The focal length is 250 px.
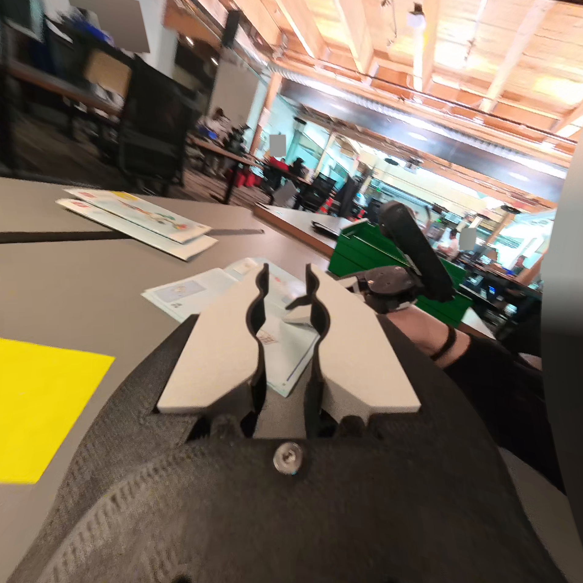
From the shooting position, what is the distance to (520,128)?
4680 mm

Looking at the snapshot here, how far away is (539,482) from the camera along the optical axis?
24.5cm

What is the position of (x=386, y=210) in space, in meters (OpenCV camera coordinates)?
(0.093, -0.078, 0.238)

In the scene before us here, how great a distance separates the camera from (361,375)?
7.2cm

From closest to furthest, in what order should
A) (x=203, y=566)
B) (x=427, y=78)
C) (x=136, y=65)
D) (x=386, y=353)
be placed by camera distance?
(x=203, y=566), (x=386, y=353), (x=136, y=65), (x=427, y=78)

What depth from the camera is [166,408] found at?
63mm

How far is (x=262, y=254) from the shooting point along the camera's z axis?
1.581ft

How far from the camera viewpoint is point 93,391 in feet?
0.496

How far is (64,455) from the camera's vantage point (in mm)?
121

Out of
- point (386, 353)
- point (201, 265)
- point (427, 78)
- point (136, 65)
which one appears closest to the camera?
point (386, 353)

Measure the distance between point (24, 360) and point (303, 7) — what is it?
687.1cm

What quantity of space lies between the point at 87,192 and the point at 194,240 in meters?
0.167

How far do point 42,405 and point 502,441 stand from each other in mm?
396

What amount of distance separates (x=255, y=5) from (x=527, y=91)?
5.362 metres

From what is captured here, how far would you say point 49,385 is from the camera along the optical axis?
0.144 metres

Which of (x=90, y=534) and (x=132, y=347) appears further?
(x=132, y=347)

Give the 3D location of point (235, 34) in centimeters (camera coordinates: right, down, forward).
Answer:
(-56.1, -258.3, 247.3)

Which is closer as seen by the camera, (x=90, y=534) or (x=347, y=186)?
(x=90, y=534)

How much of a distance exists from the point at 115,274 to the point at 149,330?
90 millimetres

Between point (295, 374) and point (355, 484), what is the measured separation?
19.0cm

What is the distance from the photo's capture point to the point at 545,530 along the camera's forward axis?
20.2 cm

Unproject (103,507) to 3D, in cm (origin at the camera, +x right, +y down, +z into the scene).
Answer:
(-3.4, 3.9, 4.4)

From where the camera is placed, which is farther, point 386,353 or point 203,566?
point 386,353
